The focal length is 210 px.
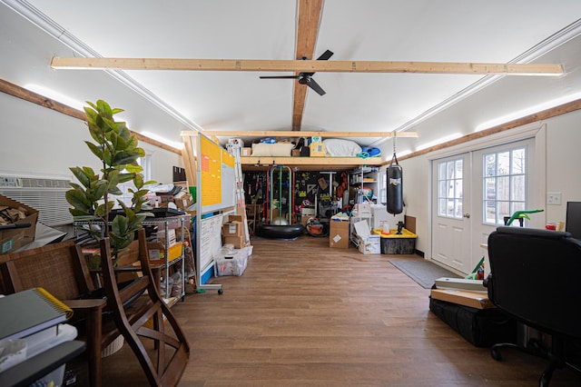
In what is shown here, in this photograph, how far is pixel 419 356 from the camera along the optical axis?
1617 millimetres

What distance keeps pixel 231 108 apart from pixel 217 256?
107 inches

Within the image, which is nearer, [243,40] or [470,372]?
[470,372]

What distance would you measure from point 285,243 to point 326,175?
11.3ft

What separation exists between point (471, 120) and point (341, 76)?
6.37 ft

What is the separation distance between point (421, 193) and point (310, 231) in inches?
122

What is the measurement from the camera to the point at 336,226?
497cm

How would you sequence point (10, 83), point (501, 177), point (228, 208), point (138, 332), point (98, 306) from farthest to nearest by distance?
point (228, 208) > point (501, 177) > point (10, 83) > point (138, 332) > point (98, 306)

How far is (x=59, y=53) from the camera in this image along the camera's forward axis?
202 centimetres

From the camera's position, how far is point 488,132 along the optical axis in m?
2.73

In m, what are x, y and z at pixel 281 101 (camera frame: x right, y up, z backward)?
(-0.16, 1.76, -4.04)

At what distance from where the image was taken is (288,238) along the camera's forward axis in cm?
579

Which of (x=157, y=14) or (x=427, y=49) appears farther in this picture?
(x=427, y=49)

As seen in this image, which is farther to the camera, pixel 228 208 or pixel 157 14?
pixel 228 208

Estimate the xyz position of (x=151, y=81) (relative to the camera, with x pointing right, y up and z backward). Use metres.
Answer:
(-1.92, 1.55, -2.91)

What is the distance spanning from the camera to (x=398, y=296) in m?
2.54

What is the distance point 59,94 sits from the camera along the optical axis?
2092 mm

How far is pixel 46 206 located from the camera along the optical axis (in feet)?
6.18

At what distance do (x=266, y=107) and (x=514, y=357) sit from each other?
14.8 feet

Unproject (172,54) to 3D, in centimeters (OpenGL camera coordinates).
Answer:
(-135, 159, -243)

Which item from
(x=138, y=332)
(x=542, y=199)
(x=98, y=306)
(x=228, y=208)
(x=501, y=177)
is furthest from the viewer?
(x=228, y=208)

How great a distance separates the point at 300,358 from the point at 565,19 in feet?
11.7

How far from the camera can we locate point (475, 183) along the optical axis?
3.07 meters
